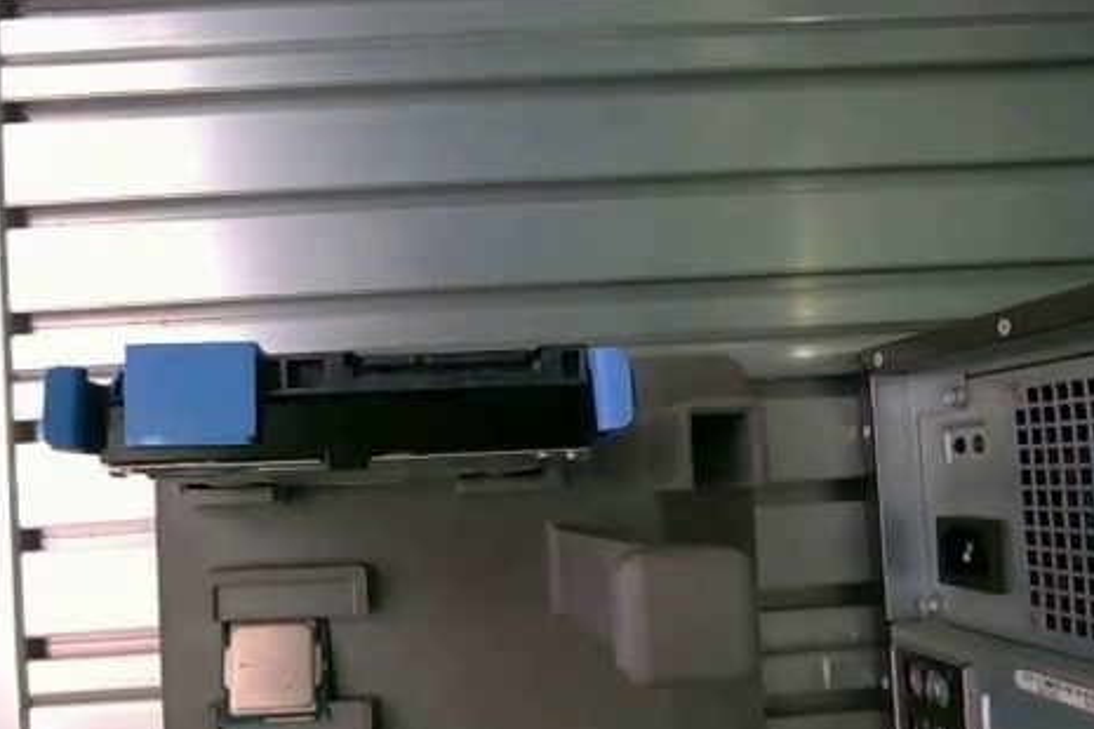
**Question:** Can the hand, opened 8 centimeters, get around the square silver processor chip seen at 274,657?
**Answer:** yes

